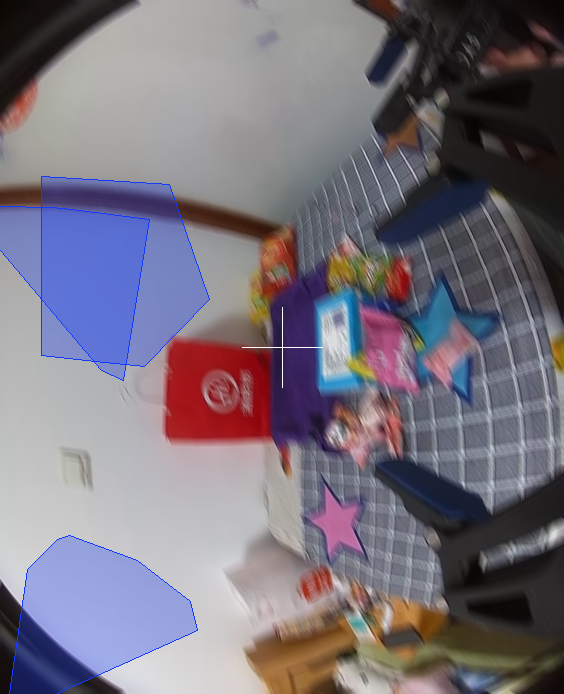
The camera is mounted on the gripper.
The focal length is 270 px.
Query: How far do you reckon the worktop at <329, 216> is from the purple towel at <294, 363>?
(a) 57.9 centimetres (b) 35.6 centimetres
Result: (b)
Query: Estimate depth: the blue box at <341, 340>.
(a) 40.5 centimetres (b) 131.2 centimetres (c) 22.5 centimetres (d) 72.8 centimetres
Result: (a)
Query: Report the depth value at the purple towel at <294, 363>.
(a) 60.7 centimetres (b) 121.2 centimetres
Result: (a)
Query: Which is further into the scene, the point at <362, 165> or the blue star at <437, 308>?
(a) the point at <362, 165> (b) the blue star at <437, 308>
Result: (a)
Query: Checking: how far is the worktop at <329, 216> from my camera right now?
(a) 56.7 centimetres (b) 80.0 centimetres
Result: (a)
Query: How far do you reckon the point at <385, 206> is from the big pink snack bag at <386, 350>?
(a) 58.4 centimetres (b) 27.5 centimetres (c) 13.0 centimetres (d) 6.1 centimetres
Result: (b)
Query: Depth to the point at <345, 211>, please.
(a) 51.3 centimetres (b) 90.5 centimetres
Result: (a)
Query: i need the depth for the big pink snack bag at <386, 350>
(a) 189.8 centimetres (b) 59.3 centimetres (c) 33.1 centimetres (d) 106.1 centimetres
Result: (c)
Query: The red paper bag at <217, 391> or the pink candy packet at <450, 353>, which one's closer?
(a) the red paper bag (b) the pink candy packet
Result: (b)
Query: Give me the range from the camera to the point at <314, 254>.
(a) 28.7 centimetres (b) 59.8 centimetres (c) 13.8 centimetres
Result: (b)
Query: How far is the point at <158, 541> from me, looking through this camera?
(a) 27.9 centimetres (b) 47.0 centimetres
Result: (b)
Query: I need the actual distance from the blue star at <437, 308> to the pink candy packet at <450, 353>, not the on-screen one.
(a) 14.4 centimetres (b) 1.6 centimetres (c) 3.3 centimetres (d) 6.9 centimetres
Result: (d)
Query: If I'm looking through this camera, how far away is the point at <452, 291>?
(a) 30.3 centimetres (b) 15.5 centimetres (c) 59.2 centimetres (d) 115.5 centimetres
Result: (a)
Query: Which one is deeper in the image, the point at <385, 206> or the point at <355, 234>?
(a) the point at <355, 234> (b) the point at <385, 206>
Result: (a)
